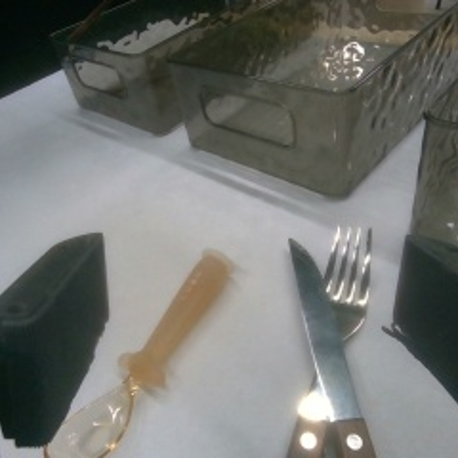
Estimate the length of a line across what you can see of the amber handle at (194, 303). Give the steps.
Real size ~ 8.0 cm
Edge pixels: (135, 379), (229, 261)
Size in the image = sqrt((229 - 135)**2 + (379 - 261)**2) = 151 px
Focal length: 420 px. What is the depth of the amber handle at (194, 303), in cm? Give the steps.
Distance = focal length * real size / size in the image = 420 * 8.0 / 151 = 22.3 cm
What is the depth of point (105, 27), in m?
0.46
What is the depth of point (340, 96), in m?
0.22
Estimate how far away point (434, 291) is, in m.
0.09
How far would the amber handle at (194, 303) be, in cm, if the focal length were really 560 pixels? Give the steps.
Distance = focal length * real size / size in the image = 560 * 8.0 / 151 = 29.7 cm
